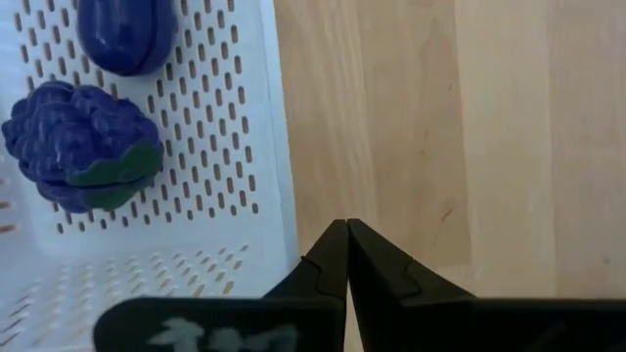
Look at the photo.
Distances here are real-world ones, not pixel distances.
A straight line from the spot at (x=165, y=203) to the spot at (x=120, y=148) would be 0.037 m long.
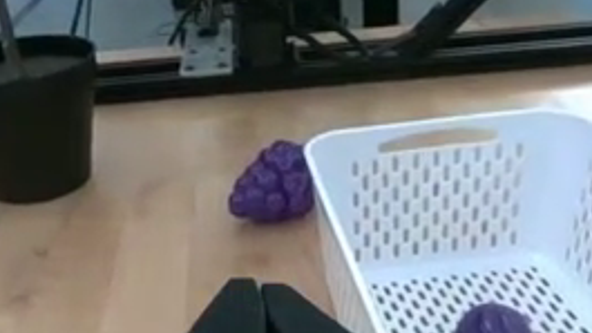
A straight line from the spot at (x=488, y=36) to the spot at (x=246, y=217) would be 0.383 m long.
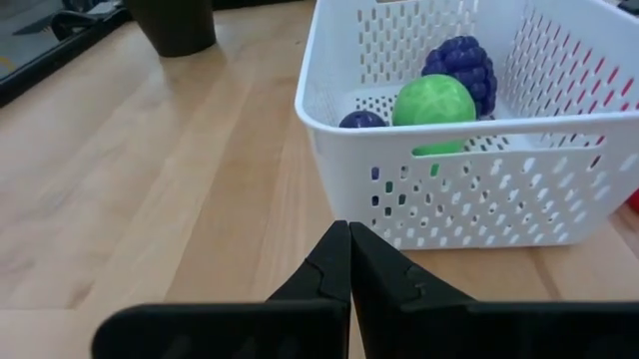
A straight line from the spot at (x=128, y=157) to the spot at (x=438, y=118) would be 0.250 m long.
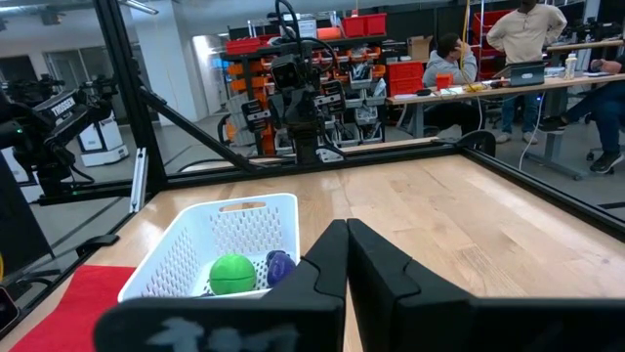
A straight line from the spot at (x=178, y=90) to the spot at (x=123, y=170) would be 1.564 m long.
